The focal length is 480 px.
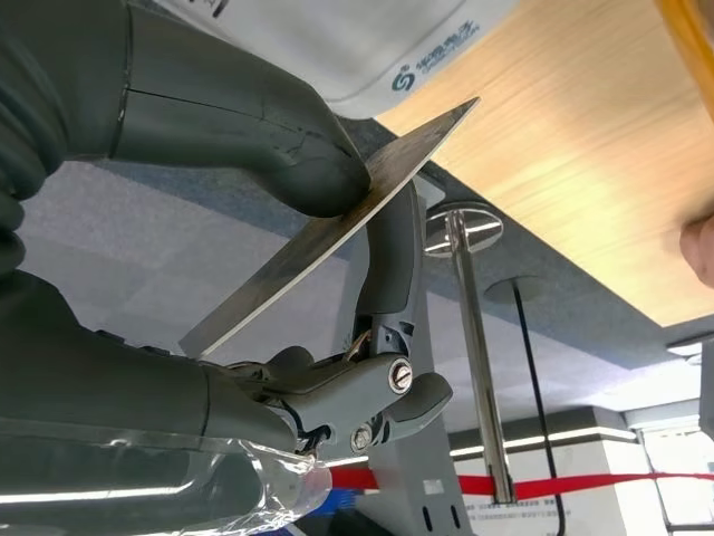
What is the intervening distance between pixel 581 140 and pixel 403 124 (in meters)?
0.099

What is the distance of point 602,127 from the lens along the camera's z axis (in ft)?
0.823

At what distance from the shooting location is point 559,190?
11.64 inches

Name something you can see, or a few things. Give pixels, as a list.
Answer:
- ID card (325,232)

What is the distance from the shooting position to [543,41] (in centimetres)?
20.4

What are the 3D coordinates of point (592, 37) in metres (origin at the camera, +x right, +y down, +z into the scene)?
(0.099, -0.097, 0.204)

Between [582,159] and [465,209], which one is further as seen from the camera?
[465,209]

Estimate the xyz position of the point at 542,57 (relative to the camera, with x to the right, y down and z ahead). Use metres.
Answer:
(0.081, -0.092, 0.210)

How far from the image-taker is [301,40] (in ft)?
0.530

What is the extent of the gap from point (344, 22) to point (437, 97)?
0.265ft

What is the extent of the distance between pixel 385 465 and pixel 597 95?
0.989 m

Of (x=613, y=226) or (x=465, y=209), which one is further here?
(x=465, y=209)

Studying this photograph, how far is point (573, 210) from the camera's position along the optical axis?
0.316 m

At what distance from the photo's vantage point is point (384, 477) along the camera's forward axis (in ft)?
3.490

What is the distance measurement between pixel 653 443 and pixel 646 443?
6.5cm

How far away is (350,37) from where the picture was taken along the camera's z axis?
16.1cm

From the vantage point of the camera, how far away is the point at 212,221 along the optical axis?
162.2 centimetres

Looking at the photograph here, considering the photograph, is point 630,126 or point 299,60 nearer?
point 299,60
